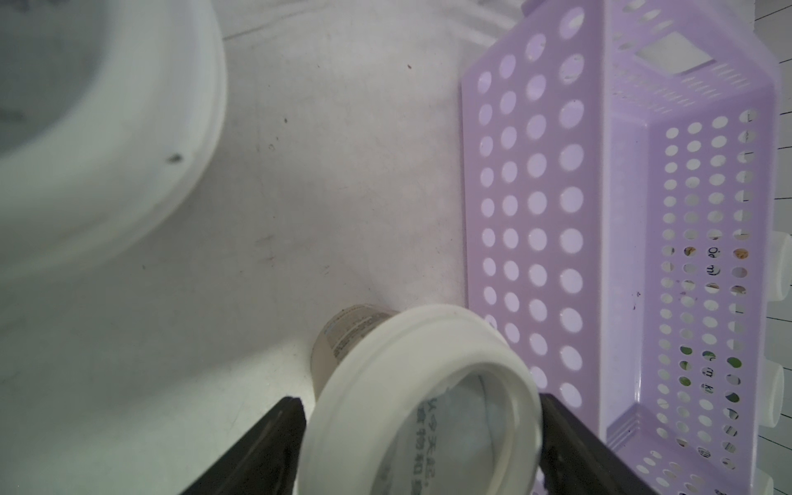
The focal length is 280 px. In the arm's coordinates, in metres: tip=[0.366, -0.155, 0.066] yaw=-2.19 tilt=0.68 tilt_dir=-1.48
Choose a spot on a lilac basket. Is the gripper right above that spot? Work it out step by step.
Lilac basket: pixel (620, 140)
Where the gripper would land: (357, 355)
Gap right in the picture ≈ 0.239 m
Gap up in the picture ≈ 0.133 m
Picture right, in the arm's axes = (cos(yaw), sin(yaw)) = (cos(-2.19), sin(-2.19)) = (-0.580, -0.814)
Picture up, in the arm's axes = (-sin(yaw), cos(yaw)) = (0.814, -0.580)
Move = gap right × picture right + gap up × picture up = 0.239 × (-0.580, -0.814) + 0.133 × (0.814, -0.580) = (-0.030, -0.272) m
New position = tip + move = (0.366, -0.155) + (-0.030, -0.272) = (0.336, -0.427) m
Length of the move = √((-0.030)² + (-0.272)²) = 0.274 m
Lined up (within 0.02 m)? 0.274 ≥ 0.02, so no
